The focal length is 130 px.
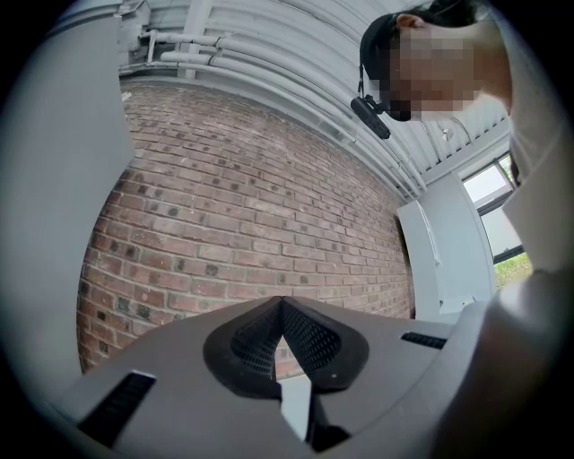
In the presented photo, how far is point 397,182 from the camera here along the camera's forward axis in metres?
1.735

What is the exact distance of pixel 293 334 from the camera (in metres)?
0.088

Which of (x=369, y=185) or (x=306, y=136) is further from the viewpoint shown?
(x=369, y=185)

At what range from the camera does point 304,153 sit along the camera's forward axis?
2.963 feet

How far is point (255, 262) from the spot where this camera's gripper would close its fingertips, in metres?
0.402

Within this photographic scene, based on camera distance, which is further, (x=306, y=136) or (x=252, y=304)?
(x=306, y=136)

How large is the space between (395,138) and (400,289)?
202.7cm

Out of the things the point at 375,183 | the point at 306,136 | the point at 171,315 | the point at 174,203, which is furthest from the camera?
the point at 375,183

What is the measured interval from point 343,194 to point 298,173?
0.403 metres

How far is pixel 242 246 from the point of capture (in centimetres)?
48.5

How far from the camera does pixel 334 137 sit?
1.315 m

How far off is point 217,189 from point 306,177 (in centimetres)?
52.5

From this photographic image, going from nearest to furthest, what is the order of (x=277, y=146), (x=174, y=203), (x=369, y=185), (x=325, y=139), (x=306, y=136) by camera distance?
(x=174, y=203) < (x=277, y=146) < (x=306, y=136) < (x=325, y=139) < (x=369, y=185)

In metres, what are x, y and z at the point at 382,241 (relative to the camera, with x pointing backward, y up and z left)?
(-1.013, -0.105, -0.830)

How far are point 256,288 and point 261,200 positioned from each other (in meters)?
0.369

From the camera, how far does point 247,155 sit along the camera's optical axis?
64.9cm

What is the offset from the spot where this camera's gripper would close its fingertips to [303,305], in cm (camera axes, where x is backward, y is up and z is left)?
(2.0, -0.1, -0.5)

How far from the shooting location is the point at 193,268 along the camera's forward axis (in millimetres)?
382

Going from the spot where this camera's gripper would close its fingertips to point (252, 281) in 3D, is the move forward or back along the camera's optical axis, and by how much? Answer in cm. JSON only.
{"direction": "forward", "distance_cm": 34.8}

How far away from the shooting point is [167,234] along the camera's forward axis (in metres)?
0.374

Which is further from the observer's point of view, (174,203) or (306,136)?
(306,136)

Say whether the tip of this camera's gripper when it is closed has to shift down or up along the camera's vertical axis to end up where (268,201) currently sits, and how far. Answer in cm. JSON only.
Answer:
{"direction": "up", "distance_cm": 18.4}

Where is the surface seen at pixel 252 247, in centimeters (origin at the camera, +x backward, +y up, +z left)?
(-50.2, -7.0, 12.7)

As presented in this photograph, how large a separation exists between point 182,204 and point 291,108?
1.336 metres

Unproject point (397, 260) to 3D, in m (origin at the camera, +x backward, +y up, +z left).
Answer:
(-1.073, -0.301, -1.086)

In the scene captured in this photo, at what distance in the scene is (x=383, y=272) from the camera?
873 millimetres

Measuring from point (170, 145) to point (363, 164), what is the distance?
191.3 cm
